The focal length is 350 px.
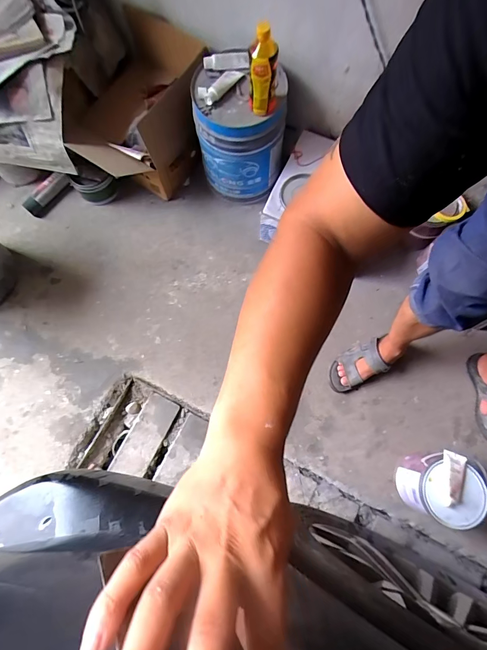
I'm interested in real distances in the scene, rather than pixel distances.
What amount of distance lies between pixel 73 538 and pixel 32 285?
1033 mm

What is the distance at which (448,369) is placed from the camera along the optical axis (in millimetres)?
1075

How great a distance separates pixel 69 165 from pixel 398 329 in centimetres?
106.5

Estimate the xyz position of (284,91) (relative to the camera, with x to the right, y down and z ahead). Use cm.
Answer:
(11.0, -62.4, 92.4)

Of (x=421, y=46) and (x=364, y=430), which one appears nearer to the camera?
(x=421, y=46)

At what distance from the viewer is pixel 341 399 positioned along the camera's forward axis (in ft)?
3.341

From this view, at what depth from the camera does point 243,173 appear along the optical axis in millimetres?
1063

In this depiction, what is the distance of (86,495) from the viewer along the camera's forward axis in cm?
46.4

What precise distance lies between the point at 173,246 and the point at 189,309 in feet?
0.758

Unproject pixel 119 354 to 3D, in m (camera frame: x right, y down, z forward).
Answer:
(-0.392, 0.092, 1.093)

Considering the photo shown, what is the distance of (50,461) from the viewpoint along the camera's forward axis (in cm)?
101.8

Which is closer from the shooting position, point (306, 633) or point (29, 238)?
point (306, 633)

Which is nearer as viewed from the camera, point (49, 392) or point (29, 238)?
point (49, 392)

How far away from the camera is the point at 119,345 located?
1.099m

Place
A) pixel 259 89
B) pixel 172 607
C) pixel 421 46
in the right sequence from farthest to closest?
pixel 259 89 > pixel 421 46 > pixel 172 607

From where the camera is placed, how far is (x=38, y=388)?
1075 mm

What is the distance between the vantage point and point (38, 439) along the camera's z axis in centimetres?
103.4

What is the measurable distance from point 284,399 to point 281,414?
0.012 metres

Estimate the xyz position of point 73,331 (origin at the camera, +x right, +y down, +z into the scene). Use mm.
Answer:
(-556, 20, 1131)

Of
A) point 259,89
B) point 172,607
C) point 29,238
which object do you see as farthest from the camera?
point 29,238

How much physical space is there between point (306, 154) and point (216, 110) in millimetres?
328

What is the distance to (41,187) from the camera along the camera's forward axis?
1.236m

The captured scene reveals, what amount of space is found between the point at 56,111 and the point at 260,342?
1.045 meters
